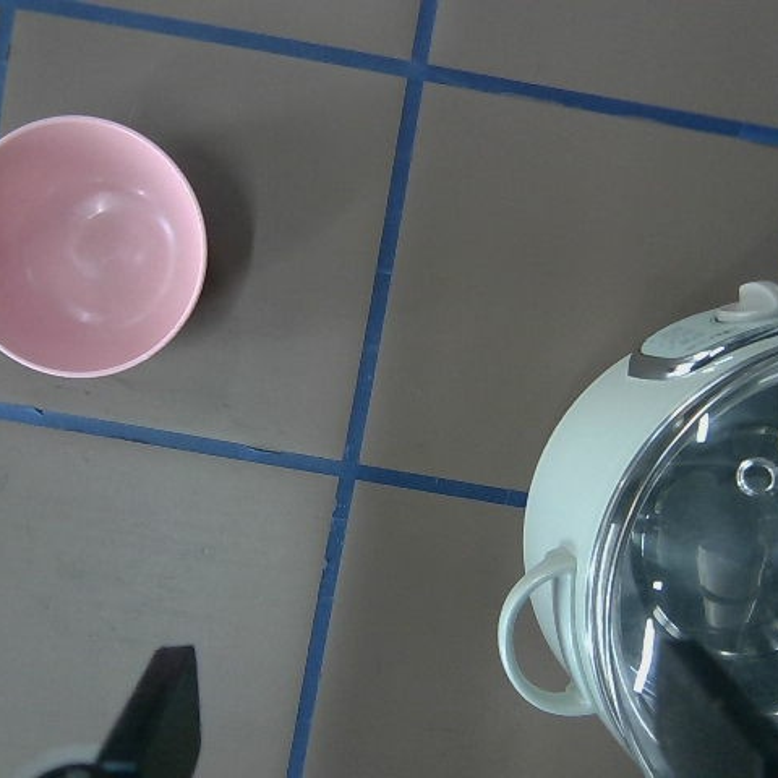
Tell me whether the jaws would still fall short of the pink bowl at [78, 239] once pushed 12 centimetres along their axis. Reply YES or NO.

YES.

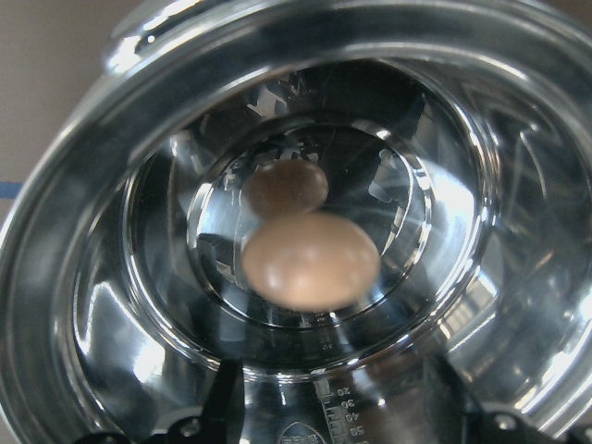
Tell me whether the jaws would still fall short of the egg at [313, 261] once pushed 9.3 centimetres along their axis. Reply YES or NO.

NO.

